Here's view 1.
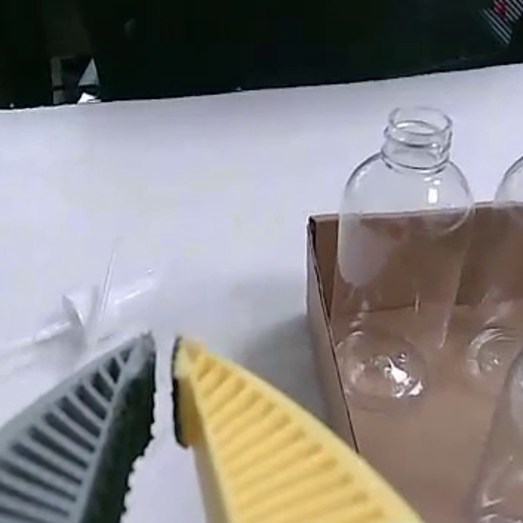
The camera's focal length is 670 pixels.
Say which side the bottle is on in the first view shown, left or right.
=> right
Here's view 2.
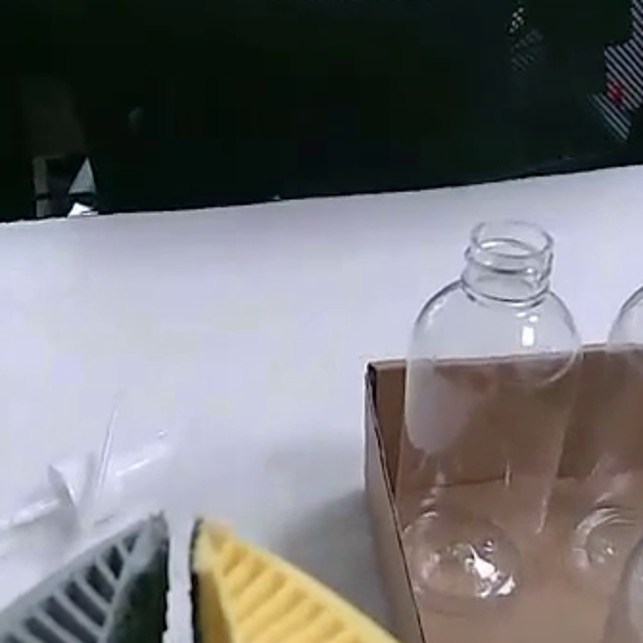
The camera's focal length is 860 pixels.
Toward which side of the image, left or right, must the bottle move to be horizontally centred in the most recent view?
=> left
